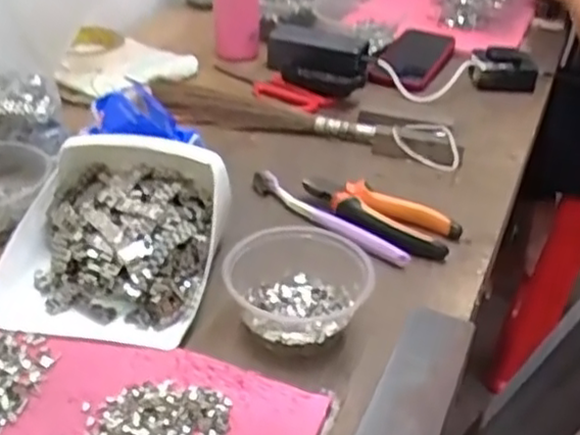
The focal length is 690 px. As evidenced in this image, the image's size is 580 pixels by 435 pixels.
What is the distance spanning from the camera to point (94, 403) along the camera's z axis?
1.442 feet

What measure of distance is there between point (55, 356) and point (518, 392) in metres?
0.642

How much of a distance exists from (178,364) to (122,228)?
0.389 feet

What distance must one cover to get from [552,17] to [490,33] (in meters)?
0.151

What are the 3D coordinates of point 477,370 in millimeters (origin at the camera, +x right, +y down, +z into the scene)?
(378, 308, 1396)

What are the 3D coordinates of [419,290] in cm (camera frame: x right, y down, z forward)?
(10.6, 6.0, 56.7)

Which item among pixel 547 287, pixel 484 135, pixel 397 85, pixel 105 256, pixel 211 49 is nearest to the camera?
pixel 105 256

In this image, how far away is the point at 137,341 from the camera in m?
0.490

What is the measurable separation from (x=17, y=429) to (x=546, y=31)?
1115mm

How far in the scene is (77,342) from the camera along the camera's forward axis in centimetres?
48.4

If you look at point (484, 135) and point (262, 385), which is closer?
point (262, 385)

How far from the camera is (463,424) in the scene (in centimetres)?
136.7

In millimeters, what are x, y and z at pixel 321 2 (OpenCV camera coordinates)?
(46, -320, 1031)

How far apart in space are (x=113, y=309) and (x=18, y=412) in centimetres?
10.3

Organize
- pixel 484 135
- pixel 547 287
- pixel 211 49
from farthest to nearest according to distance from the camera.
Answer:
pixel 547 287 > pixel 211 49 > pixel 484 135

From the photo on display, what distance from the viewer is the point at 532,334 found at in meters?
1.352

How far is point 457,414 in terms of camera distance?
1.368 m

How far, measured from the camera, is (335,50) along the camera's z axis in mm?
933

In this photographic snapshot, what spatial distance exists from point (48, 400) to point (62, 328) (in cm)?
6.7

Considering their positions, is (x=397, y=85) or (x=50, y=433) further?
(x=397, y=85)

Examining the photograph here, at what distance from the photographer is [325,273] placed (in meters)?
0.540

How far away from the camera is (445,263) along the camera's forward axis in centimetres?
58.9

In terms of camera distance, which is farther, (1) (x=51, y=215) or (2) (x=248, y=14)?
(2) (x=248, y=14)
